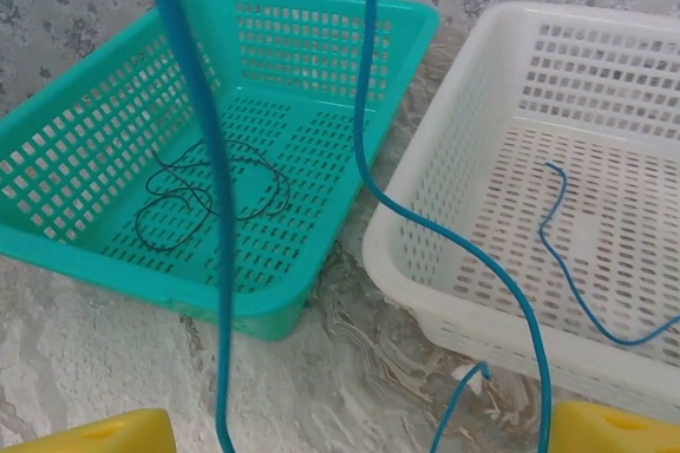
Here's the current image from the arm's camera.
Suppose a camera move to centre the white basket at (615,96) is too large. Which side of centre will the white basket at (615,96) end up on, left or right?
Answer: left
If a hook dragged the white basket at (615,96) horizontally until it lined up with the picture's centre, would it move right or left?
Answer: left
Assuming grippers parked at each side edge of the image and the closer one picks things up, will the left gripper pick up the teal basket at (66,164)?
Answer: yes
Which way, right or left, should the teal basket at (66,164) be pushed, as seen from the camera, to bring it to the middle of the picture?
Answer: right
